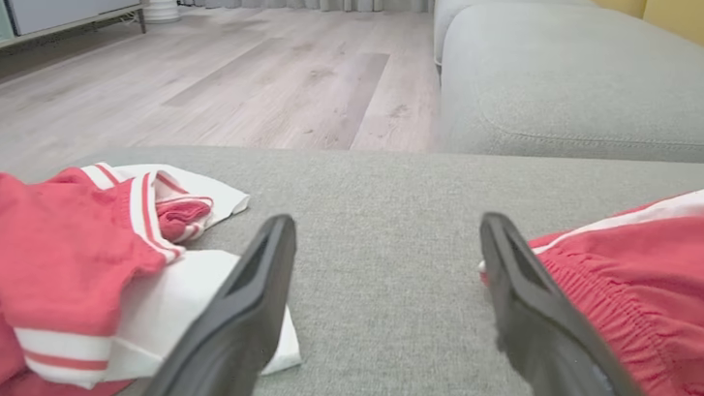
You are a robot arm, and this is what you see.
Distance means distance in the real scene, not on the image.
Query: How much distance lies between point (x=141, y=208) and point (x=382, y=390), point to point? Tell me briefly.
Result: About 18.9 centimetres, straight-line.
Query: Is distance camera to point (x=250, y=329) smaller than 4 centimetres? Yes or no?
Result: No
Query: What's the depth of point (x=210, y=119) in this frame? Answer in a sentence.
Result: I'd say 158.5 centimetres.
Query: Which of the two, point (x=329, y=227) or point (x=90, y=382), is further from the camera? Answer in a sentence.
Result: It's point (x=329, y=227).
Query: How far is point (x=250, y=329) located from point (x=210, y=119)? Tell me briefly.
Result: Just about 159.7 centimetres.
